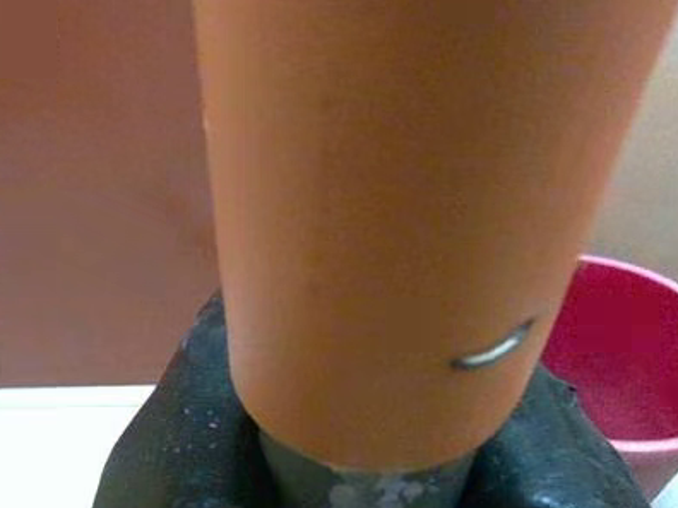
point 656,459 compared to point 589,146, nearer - Point 589,146.
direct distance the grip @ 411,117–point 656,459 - 29 inches.
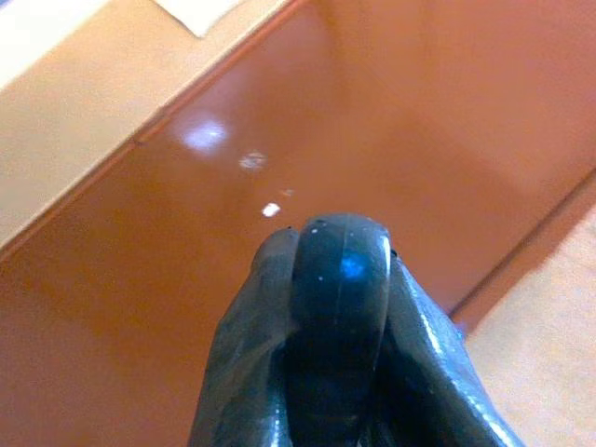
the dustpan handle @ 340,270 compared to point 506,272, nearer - The dustpan handle @ 340,270.
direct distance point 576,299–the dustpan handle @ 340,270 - 32 inches.
